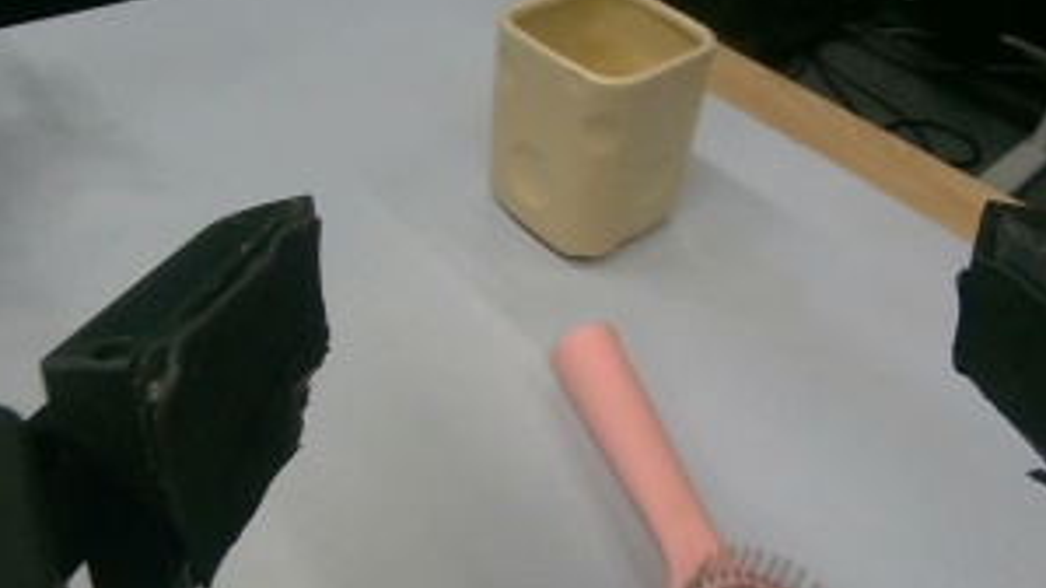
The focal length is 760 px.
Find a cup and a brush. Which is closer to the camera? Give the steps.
Cup: at (596, 113), depth ~ 31.8 cm
Brush: at (645, 474), depth ~ 27.3 cm
Comparison: 27.3 < 31.8
Closer to the camera: brush
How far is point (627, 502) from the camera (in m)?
0.288
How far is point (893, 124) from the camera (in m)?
1.727
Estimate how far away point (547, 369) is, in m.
0.331
